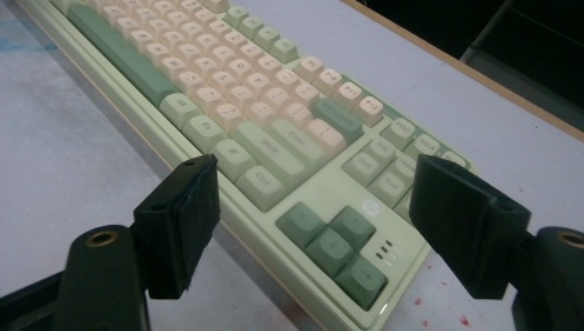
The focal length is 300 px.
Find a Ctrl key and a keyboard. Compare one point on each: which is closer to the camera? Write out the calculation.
Ctrl key: pixel (258, 182), depth ≈ 15.4 cm
Keyboard: pixel (214, 84), depth ≈ 19.9 cm
Comparison: 15.4 < 19.9
Closer to the camera: Ctrl key
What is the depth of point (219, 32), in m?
0.234
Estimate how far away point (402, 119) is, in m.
0.206
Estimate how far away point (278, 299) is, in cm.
14.7
